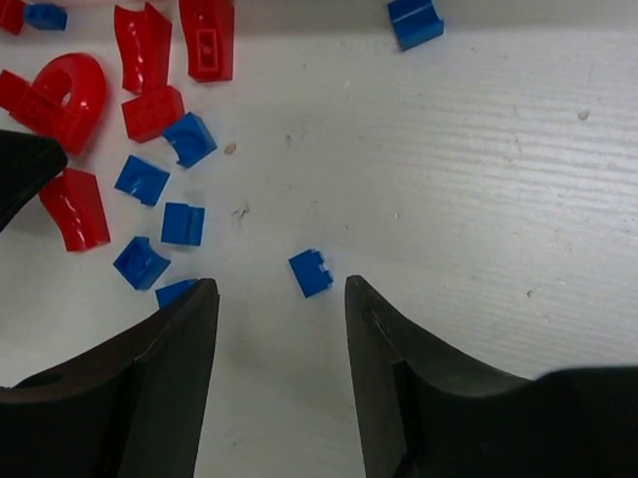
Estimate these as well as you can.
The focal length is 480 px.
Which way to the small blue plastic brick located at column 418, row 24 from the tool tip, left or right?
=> Right.
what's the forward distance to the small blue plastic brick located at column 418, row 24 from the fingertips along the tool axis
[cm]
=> 8.6 cm.
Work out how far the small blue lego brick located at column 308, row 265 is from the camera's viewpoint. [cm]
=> 17.7 cm.
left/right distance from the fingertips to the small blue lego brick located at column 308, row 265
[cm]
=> 0.9 cm right.
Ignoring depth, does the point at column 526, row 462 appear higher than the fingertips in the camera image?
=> No.
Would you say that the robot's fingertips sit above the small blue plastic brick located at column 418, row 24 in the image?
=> No.
